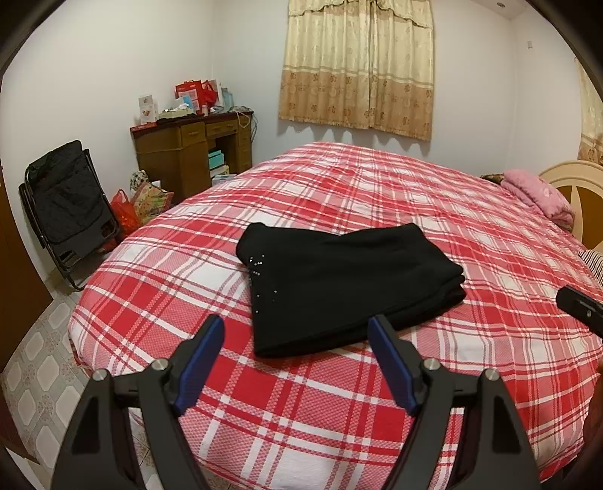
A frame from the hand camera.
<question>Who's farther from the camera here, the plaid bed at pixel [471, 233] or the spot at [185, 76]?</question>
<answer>spot at [185, 76]</answer>
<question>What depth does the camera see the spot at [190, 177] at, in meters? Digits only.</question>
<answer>1.58</answer>
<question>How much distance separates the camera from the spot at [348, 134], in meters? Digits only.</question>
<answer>2.03</answer>
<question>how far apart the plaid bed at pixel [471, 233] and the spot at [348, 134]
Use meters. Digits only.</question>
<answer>1.98</answer>
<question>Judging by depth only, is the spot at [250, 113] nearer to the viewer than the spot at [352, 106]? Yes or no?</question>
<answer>no</answer>
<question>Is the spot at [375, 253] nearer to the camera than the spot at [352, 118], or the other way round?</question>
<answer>spot at [375, 253]</answer>
